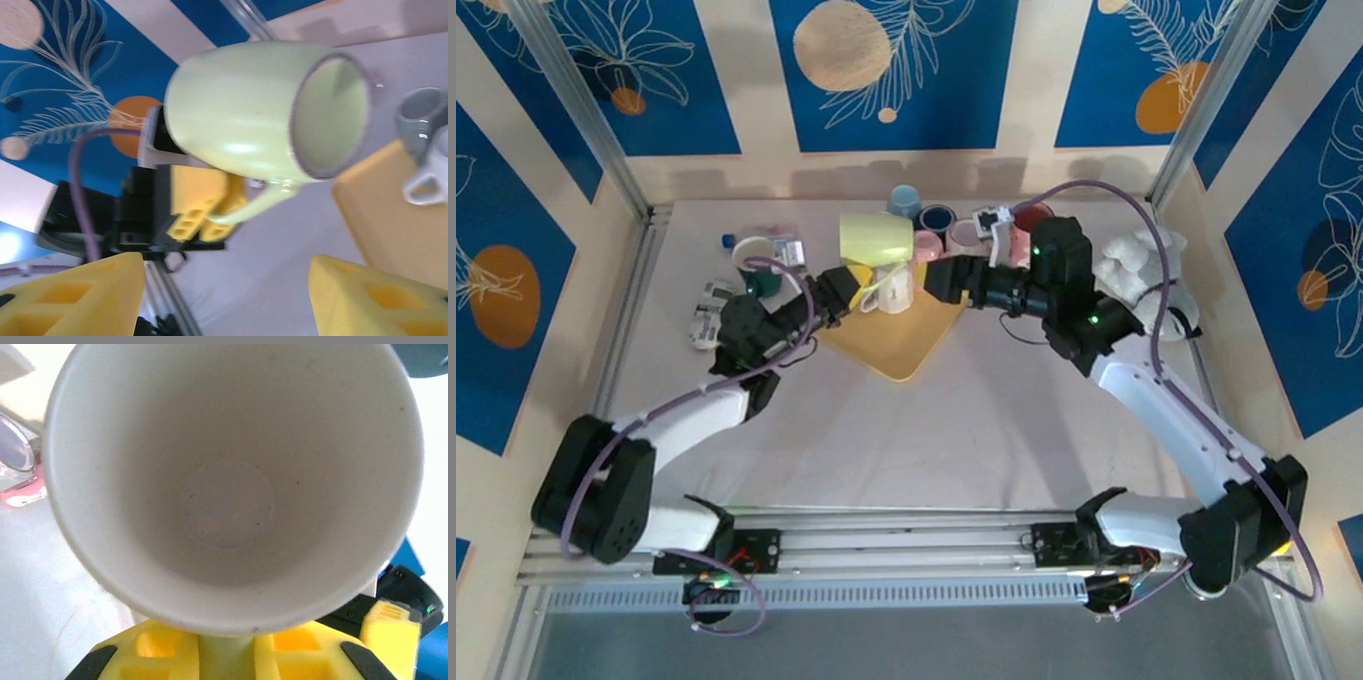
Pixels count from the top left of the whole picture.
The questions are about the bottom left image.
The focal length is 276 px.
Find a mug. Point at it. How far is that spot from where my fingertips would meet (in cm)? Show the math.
Where the fingertips would meet: pixel (229, 614), depth: about 9.4 cm
Mug: pixel (228, 484), depth: about 13.7 cm
Ahead = object depth - fingertip depth = 13.7 - 9.4 = 4.3 cm
Right of the fingertips: about 0.0 cm
Down from the fingertips: about -4.8 cm
Straight-line distance = sqrt(ahead^2 + right^2 + down^2) = sqrt(4.3^2 + 0.0^2 + (-4.8)^2) = 6.4 cm
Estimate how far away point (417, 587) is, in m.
0.273
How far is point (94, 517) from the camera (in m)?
0.063
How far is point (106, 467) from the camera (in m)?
0.073
